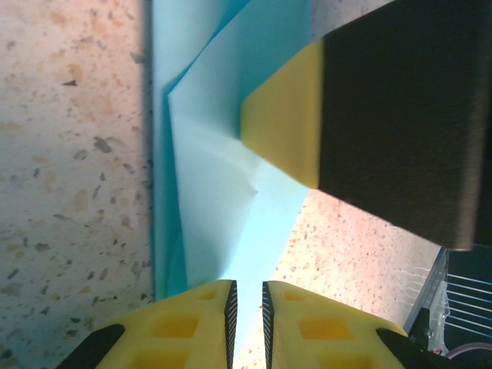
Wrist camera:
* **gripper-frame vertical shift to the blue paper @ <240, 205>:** up by 1.1 cm
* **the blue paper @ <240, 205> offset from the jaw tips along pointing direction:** 3.4 cm
